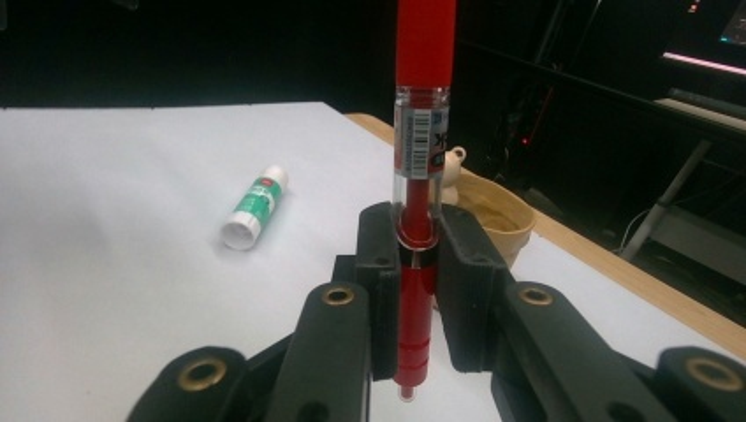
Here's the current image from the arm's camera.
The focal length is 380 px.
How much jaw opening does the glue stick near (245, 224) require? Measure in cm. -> 2.2 centimetres
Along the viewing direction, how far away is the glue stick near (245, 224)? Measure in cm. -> 26.6 centimetres
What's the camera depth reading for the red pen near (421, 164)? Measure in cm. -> 7.4 centimetres
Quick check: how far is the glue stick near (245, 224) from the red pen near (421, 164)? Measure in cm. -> 21.6 centimetres
